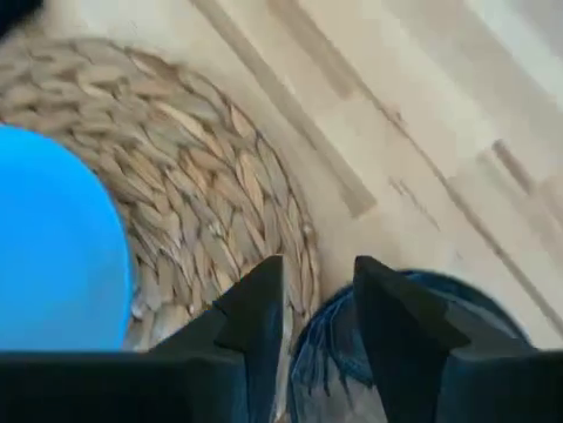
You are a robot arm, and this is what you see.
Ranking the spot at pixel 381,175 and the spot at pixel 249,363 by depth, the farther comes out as the spot at pixel 381,175.
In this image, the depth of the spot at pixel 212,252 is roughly 0.250 m.
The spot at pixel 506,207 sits 0.241 m from the camera.
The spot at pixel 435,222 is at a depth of 0.246 m.
